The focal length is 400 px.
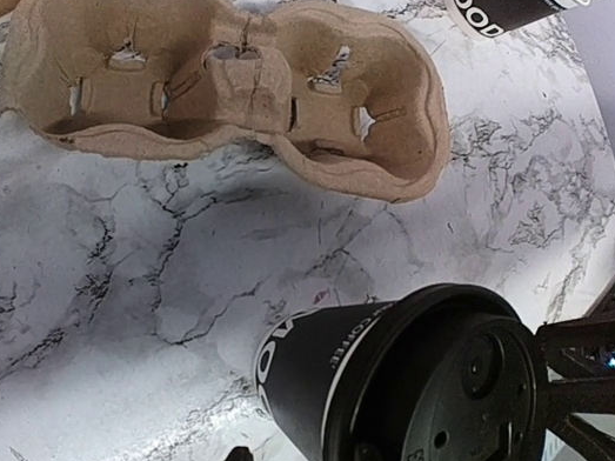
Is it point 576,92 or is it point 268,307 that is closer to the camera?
point 268,307

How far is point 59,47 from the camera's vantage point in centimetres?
14.2

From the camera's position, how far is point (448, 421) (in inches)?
3.60

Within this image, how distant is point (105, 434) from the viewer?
6.06 inches

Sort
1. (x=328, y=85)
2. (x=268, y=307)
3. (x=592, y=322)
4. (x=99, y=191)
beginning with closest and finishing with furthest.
(x=592, y=322) → (x=99, y=191) → (x=268, y=307) → (x=328, y=85)

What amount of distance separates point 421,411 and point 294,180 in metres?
0.150

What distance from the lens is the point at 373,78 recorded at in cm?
22.9

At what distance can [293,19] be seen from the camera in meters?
0.181

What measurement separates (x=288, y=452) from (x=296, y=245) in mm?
114

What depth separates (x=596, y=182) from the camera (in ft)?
1.316

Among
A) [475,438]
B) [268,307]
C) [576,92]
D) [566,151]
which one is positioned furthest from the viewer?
[576,92]

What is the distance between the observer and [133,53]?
0.181m

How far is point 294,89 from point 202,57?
0.228 ft

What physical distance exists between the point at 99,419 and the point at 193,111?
0.497ft

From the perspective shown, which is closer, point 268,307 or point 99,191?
point 99,191

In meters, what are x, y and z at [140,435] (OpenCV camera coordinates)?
(-0.080, 0.098, 0.162)

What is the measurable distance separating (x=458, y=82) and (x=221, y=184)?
0.696 feet

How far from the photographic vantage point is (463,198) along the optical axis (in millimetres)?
275

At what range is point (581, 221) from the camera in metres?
0.366

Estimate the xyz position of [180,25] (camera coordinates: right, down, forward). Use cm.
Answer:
(-6.1, -10.0, 16.9)

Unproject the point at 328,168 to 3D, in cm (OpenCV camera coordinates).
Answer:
(1.0, -2.8, 17.8)

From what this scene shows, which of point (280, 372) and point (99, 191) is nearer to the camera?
point (280, 372)

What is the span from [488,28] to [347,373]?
0.318 metres
